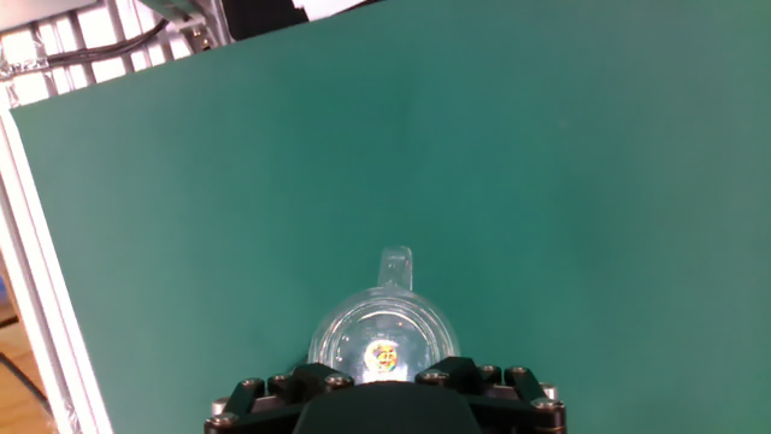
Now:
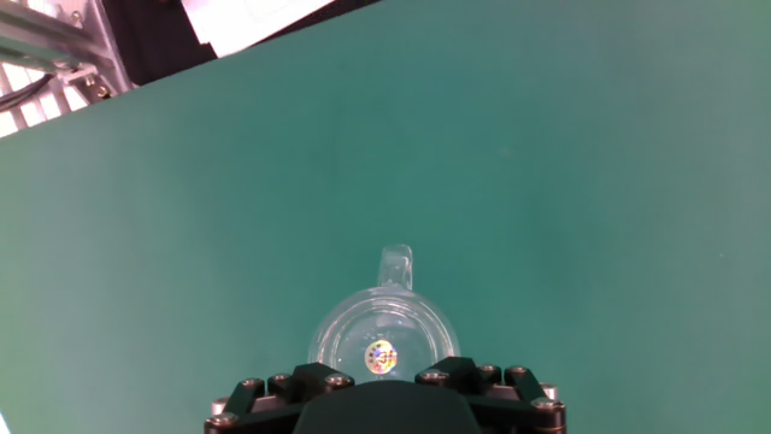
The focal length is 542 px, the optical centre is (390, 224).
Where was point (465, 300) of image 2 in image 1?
[516, 261]
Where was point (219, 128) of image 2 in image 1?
[304, 84]
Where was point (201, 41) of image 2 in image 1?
[296, 5]
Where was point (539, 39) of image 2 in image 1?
[603, 21]
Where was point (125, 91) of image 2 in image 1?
[224, 44]
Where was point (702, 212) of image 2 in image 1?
[749, 194]
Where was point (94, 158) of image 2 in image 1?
[190, 103]
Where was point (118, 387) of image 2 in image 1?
[188, 316]
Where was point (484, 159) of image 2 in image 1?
[544, 129]
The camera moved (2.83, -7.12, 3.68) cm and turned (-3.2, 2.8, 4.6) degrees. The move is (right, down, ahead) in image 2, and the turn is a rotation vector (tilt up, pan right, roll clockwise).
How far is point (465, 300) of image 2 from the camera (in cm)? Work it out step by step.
Same point in image 1: (516, 261)
Lens distortion: small
With the camera's turn undone = (516, 261) rotated by (3.2, -2.8, -4.6) degrees = (490, 221)
Disparity in y = 221 − 300 = -79 px
Pixels from centre = 221 − 224 = -3 px
Depth = (focal length × move down − pixels from centre × move ahead) ÷ disparity = (542 × (-7.12) − (-3) × 3.68) ÷ (-79) = (-3859.04 − (-11.04)) ÷ (-79) = -3848 ÷ (-79) = 48.7 cm
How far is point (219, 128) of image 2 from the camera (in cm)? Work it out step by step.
Same point in image 1: (304, 84)
Lens distortion: small
With the camera's turn undone = (304, 84) rotated by (3.2, -2.8, -4.6) degrees = (263, 58)
Disparity in y = 58 − 128 = -70 px
Pixels from centre = 58 − 224 = -166 px
Depth = (focal length × move down − pixels from centre × move ahead) ÷ disparity = (542 × (-7.12) − (-166) × 3.68) ÷ (-70) = (-3859.04 − (-610.88)) ÷ (-70) = -3248.16 ÷ (-70) = 46.4 cm
